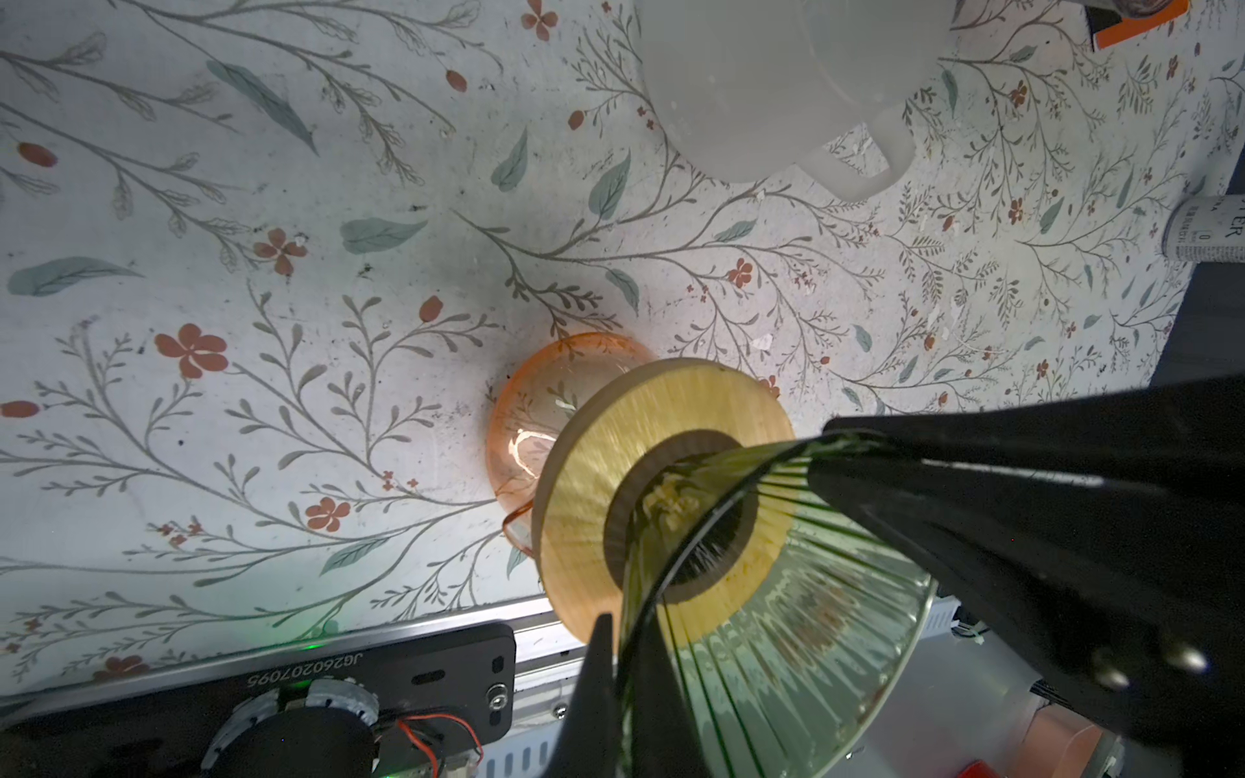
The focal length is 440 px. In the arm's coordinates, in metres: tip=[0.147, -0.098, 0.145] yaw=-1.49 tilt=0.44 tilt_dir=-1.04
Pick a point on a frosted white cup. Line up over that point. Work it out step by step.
Frosted white cup: at (767, 76)
Going straight down, the gripper lands at: (564, 537)
Error right in the picture ≈ 0.085 m
Error up in the picture ≈ 0.131 m
Picture right, in the arm's axes = (cos(yaw), sin(yaw)) = (cos(-1.49), sin(-1.49)) = (0.081, -0.997)
Picture up, in the arm's axes = (-sin(yaw), cos(yaw)) = (0.997, 0.081)
Move = error right × picture right + error up × picture up = 0.085 × (0.081, -0.997) + 0.131 × (0.997, 0.081) = (0.137, -0.074) m
Goal = tip + move = (0.147, -0.098) + (0.137, -0.074) = (0.284, -0.172) m
Length of the move = √(0.137² + (-0.074)²) = 0.156 m
Lined up before the move (within 0.02 m)? 0.156 ≥ 0.02, so no
